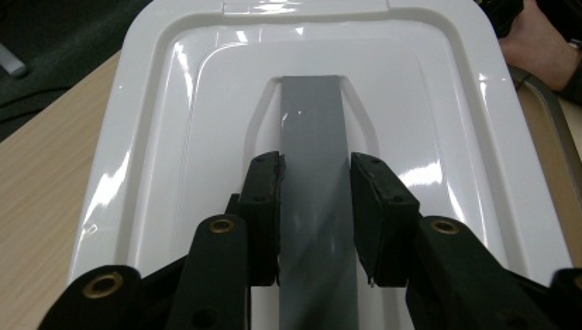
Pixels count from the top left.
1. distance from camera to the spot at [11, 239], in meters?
0.306m
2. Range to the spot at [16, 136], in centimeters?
37.0cm
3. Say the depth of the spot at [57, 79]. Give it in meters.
1.317m
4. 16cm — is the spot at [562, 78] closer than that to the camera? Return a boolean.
false
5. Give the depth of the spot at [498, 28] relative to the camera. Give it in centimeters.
31.5cm
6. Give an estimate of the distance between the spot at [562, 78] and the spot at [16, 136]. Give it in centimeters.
66.5cm
